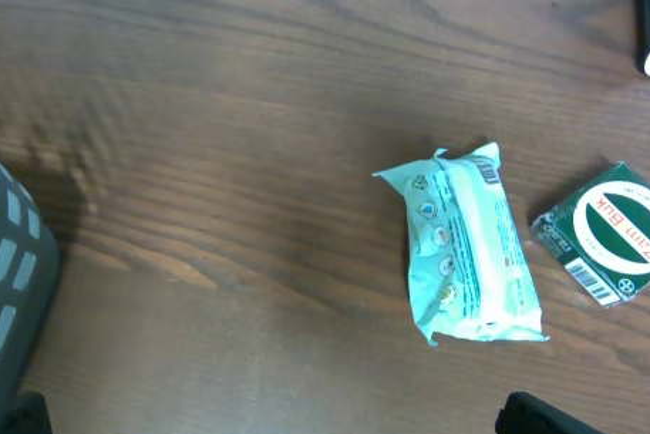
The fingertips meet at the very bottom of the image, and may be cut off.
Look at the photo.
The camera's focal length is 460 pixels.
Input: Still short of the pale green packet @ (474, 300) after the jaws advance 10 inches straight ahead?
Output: No.
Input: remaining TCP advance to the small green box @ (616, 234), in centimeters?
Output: 16.9
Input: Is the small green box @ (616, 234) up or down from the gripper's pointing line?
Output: down
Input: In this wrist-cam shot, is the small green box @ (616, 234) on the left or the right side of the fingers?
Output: right
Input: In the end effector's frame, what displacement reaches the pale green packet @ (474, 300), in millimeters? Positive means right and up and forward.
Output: (+109, -58, +142)
